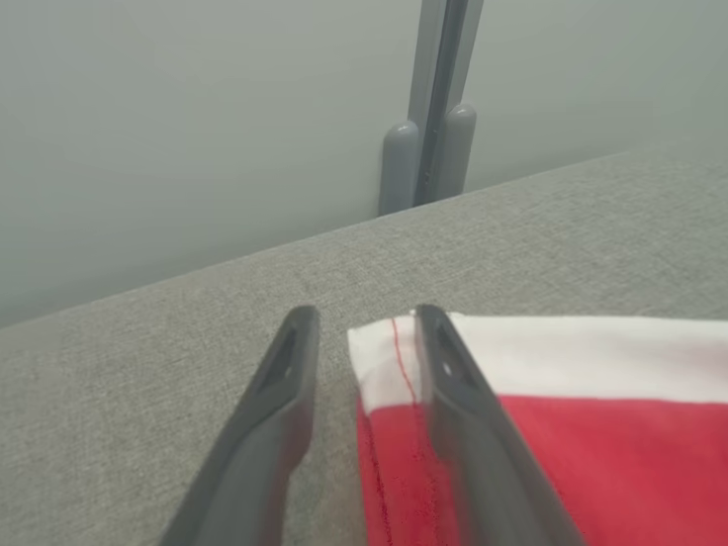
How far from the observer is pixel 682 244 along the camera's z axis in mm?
207

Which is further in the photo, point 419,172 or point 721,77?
point 721,77

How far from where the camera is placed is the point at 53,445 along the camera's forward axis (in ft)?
0.38

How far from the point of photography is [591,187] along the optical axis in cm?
22.1

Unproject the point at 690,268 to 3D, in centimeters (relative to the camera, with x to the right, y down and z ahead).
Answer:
(13.8, -0.2, 19.9)

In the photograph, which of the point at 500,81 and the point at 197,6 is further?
the point at 500,81

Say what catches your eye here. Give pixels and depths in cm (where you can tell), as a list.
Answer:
- grey metal post (436,54): 46.7 cm
- garment (385,363)

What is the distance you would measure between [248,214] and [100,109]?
0.528ft

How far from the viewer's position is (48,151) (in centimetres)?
34.8

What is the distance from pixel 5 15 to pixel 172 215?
0.605 ft

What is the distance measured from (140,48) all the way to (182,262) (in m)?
0.20

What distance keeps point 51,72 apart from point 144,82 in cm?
5.8

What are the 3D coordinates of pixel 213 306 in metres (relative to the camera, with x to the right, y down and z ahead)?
(-0.052, 0.012, 0.171)

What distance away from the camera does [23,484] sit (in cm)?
10.9

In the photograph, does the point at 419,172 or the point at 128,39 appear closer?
the point at 128,39

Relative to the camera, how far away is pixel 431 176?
22.27 inches

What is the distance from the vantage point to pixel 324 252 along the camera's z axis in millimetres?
180

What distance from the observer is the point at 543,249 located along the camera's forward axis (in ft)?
0.61
